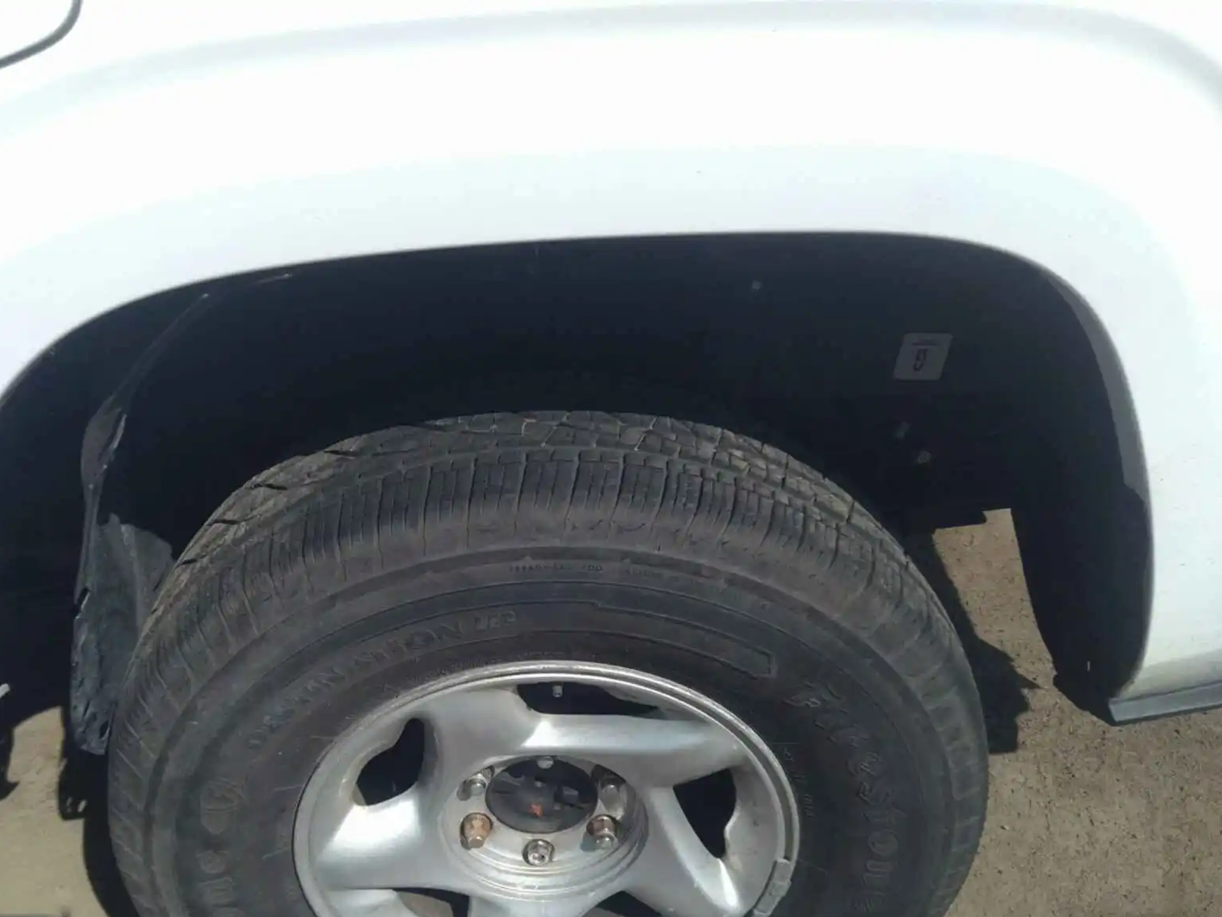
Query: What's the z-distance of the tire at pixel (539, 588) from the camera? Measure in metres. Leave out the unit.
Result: 1.402
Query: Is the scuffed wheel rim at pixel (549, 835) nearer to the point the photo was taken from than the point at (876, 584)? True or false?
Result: False
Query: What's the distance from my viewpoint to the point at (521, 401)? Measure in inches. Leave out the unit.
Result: 56.8
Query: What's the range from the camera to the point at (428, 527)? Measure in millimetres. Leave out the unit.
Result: 1379
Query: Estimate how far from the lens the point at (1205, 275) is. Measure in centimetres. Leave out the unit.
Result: 124.8
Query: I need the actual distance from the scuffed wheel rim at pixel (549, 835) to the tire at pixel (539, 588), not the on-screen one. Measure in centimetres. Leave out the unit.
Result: 34.9
